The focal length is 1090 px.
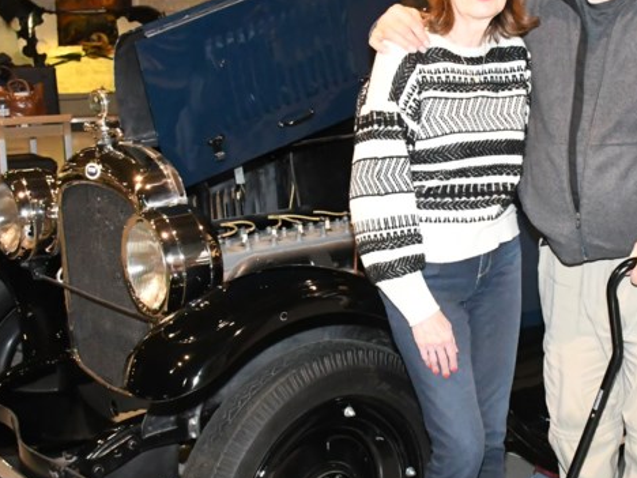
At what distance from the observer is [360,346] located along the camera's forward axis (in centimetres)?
257

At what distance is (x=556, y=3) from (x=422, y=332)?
0.86 m

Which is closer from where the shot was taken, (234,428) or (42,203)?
(234,428)

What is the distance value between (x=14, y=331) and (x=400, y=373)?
1.52m

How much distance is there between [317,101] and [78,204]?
68 centimetres

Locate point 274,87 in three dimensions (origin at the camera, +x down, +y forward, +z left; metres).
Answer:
(-0.38, 2.80, 0.11)

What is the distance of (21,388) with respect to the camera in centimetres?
320

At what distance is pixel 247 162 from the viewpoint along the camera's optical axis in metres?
3.03

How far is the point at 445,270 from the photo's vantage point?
2.27 m

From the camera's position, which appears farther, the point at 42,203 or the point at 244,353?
the point at 42,203

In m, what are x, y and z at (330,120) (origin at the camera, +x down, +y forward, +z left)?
(-0.31, 2.86, -0.03)

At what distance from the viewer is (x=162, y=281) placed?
2.56 metres

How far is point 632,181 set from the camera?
2.41 metres

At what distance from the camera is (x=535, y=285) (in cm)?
310

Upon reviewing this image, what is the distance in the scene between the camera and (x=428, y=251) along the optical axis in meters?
2.27

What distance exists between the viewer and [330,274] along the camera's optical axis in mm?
2615

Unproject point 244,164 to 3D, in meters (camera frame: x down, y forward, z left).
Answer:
(-0.21, 3.04, 0.20)

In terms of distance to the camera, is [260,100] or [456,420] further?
[260,100]

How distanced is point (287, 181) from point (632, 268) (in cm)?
129

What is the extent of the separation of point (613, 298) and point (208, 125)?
1.09m

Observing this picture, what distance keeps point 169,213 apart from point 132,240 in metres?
0.13
